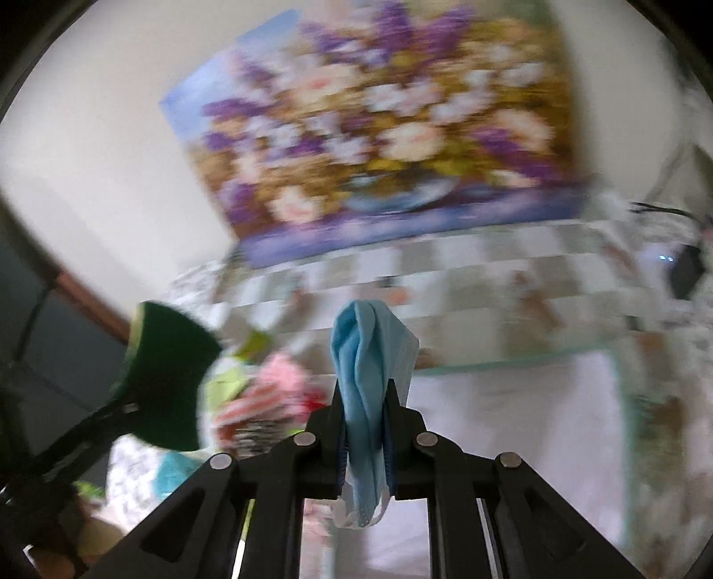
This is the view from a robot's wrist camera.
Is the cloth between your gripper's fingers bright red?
No, it's light blue.
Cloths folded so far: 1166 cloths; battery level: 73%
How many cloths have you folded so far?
I have folded 1166 cloths so far.
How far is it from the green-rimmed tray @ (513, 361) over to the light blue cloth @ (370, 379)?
21.6 cm
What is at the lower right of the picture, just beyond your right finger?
It is a white tray with a pale green rim.
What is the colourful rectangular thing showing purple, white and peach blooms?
A picture of flowers
